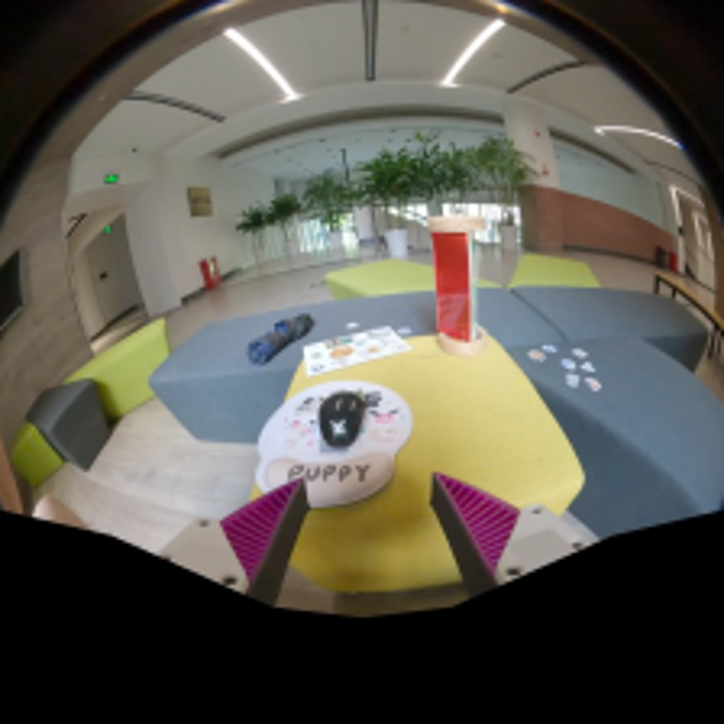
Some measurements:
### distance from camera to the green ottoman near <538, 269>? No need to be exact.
Looks like 119 centimetres.

